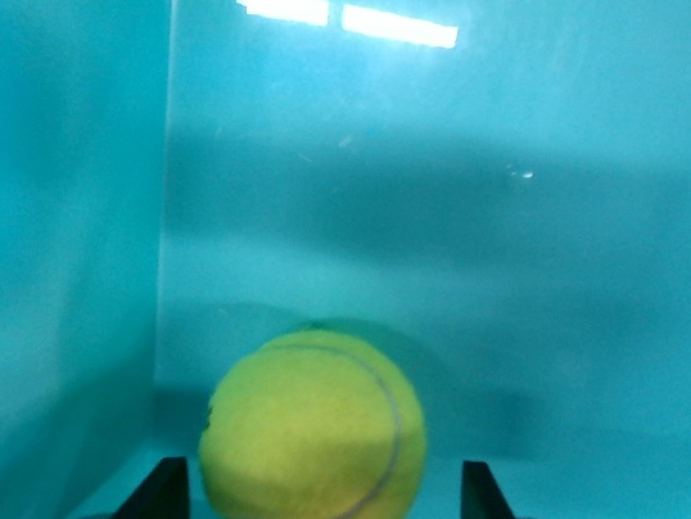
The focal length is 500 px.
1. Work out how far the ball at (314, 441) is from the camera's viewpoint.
140 mm.
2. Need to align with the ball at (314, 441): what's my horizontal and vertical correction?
Left 3 mm, up 21 mm.
